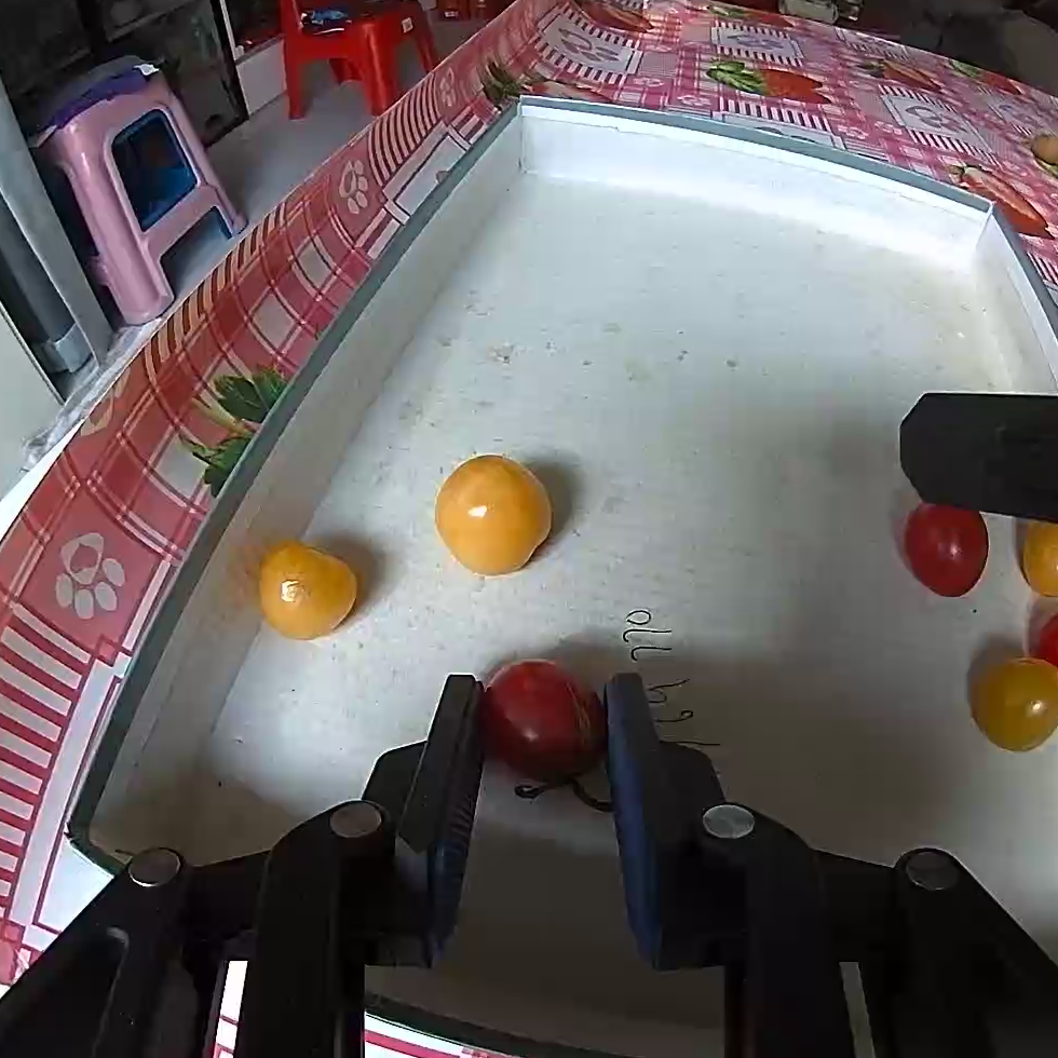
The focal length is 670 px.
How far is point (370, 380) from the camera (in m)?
0.175
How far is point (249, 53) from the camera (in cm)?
147.0
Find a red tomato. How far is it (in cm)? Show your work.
Pixel: (540, 715)
Endpoints: (531, 783), (556, 663)
Apparent size = sqrt((556 - 531)^2 + (783 - 663)^2) = 123 px
True size ≈ 2.2 cm
Distance from the camera = focal length * true size / apparent size = 670 * 2.2 / 123 = 12.0 cm
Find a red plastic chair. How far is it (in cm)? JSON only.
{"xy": [351, 40], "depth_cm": 145.5}
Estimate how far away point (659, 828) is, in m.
0.073
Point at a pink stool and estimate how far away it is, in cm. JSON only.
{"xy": [140, 186], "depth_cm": 103.6}
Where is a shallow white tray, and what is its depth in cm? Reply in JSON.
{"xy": [713, 153], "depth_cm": 23.4}
